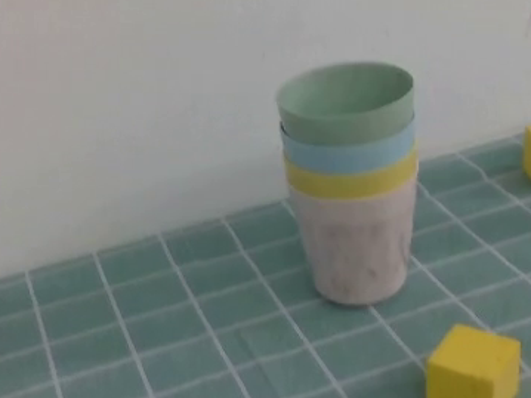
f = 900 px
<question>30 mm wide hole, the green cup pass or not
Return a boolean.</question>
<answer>false</answer>
